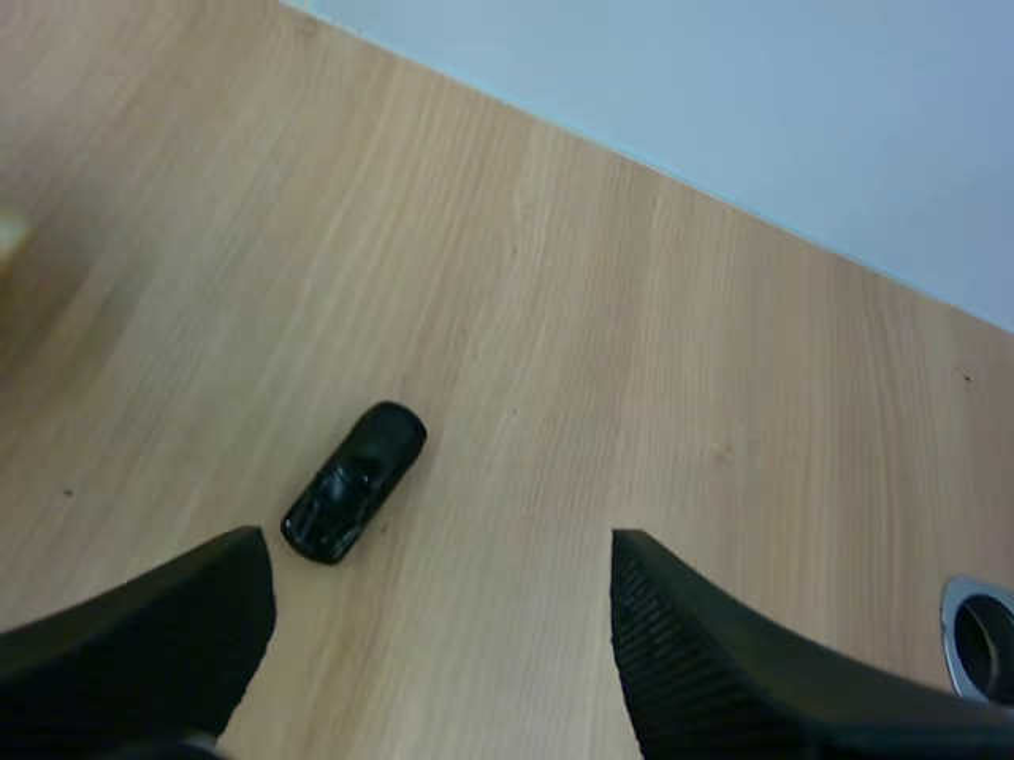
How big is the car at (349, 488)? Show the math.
True size ≈ 6.8 cm
Edges: (301, 554), (408, 409)
Size in the image = sqrt((408 - 301)^2 + (554 - 409)^2) = 180 px
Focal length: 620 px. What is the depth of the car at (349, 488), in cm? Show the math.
Depth = focal length * true size / size in the image = 620 * 6.8 / 180 = 23.4 cm
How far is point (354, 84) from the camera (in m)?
0.324
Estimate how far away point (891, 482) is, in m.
0.346
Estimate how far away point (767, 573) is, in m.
0.299
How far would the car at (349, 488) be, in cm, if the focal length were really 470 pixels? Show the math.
Depth = focal length * true size / size in the image = 470 * 6.8 / 180 = 17.8 cm
